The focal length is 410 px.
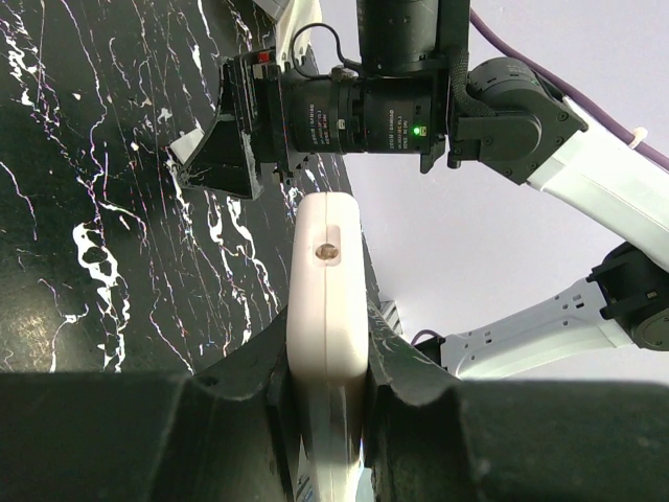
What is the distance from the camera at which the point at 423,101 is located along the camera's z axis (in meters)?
0.27

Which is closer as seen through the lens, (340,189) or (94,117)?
(94,117)

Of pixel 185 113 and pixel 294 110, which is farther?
pixel 185 113

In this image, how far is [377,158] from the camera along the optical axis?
2.700 feet

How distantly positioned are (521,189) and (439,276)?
0.741 feet

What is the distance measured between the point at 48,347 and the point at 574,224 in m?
0.78

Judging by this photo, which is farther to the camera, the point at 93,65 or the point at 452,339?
the point at 452,339

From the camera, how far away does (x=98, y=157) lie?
0.28m

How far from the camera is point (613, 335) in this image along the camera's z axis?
397 millimetres

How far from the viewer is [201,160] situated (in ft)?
1.06

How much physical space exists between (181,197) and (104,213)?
8.0 cm

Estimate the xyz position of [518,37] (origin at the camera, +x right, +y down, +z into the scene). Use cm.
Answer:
(31.9, -38.0, 70.4)

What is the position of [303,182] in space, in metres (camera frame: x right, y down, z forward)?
(-0.046, -0.104, 0.586)

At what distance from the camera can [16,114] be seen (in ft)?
0.77

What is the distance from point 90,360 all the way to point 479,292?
2.351 ft

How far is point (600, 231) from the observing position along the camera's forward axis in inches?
28.23

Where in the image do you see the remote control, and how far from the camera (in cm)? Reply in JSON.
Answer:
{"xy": [327, 281], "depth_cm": 8.8}

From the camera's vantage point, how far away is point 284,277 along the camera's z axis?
0.48m
